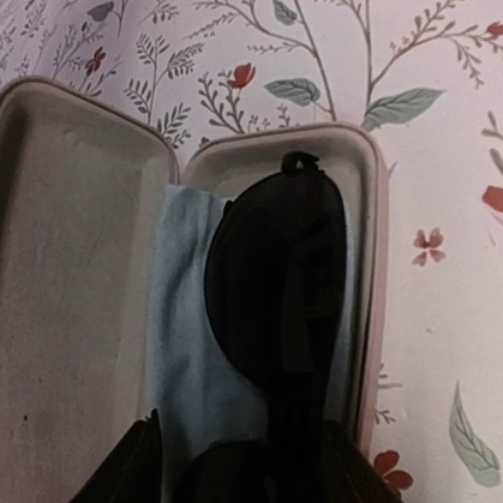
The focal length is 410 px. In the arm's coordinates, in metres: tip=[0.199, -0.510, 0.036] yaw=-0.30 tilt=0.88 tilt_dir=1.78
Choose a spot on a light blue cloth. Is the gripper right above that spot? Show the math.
Light blue cloth: pixel (207, 405)
Spot straight below the gripper: (265, 428)
Error right in the image ~ -0.020 m
Error up in the image ~ 0.005 m
Image right, in the arm's axes = (cos(yaw), sin(yaw)) = (cos(-0.30), sin(-0.30)) = (0.955, -0.296)
Image up, in the arm's axes = (-sin(yaw), cos(yaw)) = (0.296, 0.955)
Move = error right * image right + error up * image up = -0.020 * (0.955, -0.296) + 0.005 * (0.296, 0.955) = (-0.018, 0.011) m
Target = tip + move = (0.199, -0.510) + (-0.018, 0.011) = (0.181, -0.499) m
Distance to move = sqrt((-0.018)**2 + 0.011**2) = 0.021 m
Lined up (within 0.02 m)? 0.021 >= 0.02, so no
